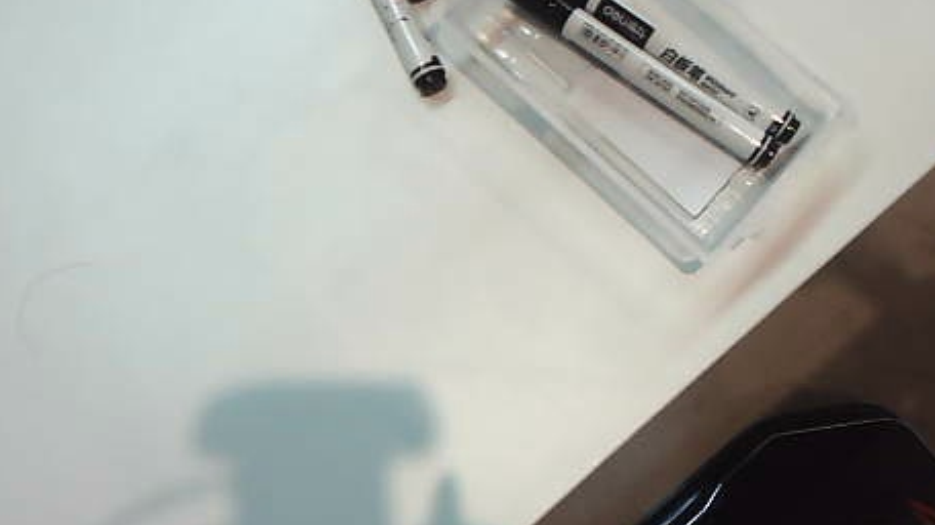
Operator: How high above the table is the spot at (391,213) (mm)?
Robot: It's 0 millimeters up.
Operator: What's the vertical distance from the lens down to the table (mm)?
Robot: It's 410 millimeters up.
